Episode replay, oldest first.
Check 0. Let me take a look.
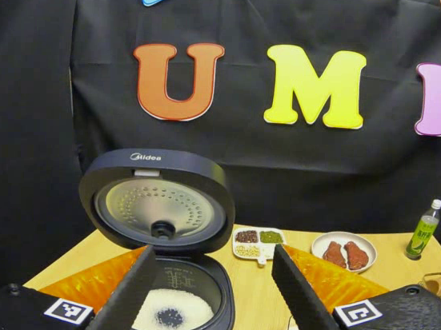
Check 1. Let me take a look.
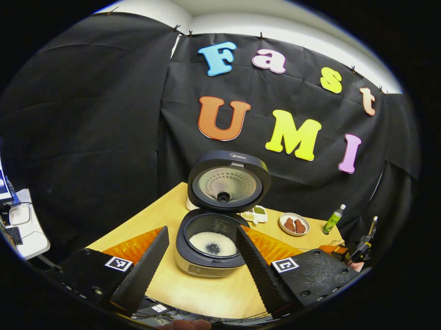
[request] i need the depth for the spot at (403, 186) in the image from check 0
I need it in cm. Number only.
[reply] 73.2
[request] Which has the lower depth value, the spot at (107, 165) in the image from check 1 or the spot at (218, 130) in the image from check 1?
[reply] spot at (107, 165) in the image from check 1
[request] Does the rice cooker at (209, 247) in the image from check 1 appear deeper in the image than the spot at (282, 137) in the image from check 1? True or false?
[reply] False.
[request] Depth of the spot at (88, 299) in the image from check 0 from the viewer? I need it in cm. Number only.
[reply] 8.3
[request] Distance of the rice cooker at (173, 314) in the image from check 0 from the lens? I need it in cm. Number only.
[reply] 37.3
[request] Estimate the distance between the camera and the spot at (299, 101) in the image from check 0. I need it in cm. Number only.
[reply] 76.1
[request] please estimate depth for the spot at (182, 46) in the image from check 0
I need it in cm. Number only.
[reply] 77.2
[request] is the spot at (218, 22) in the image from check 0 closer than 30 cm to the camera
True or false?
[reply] False.
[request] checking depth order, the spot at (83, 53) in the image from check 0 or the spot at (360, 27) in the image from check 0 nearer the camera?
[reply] spot at (360, 27) in the image from check 0
